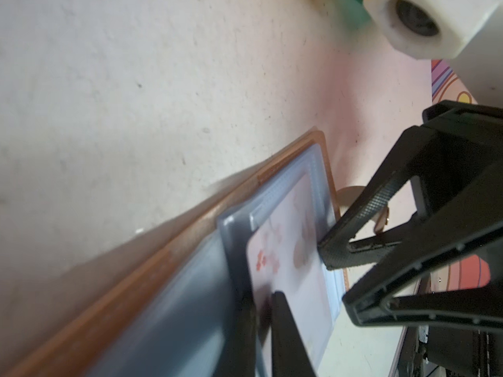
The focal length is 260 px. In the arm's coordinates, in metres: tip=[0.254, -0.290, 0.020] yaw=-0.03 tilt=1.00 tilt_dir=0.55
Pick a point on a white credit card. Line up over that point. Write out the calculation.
White credit card: at (291, 265)
Where the gripper would land: (246, 301)
Gap right in the image ~ 0.026 m
Gap up in the image ~ 0.006 m
Image right, in the arm's axes = (cos(yaw), sin(yaw)) = (cos(-0.03), sin(-0.03)) = (1.000, -0.030)
Image up, in the arm's axes = (-sin(yaw), cos(yaw)) = (0.030, 1.000)
Move = gap right * image right + gap up * image up = 0.026 * (1.000, -0.030) + 0.006 * (0.030, 1.000) = (0.026, 0.005) m
New position = tip + move = (0.254, -0.290) + (0.026, 0.005) = (0.280, -0.285) m
Distance to move = sqrt(0.026**2 + 0.005**2) = 0.026 m
Lined up before moving (within 0.02 m)? 0.026 >= 0.02, so no
